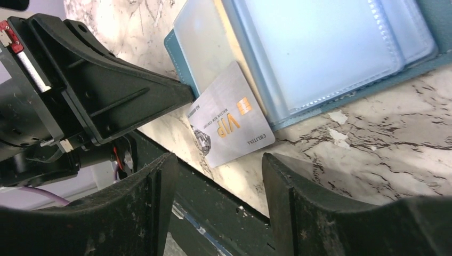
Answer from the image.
Prompt: Is the gap between the fingertips and the card smaller than 0.05 m? Yes or no?
Response: yes

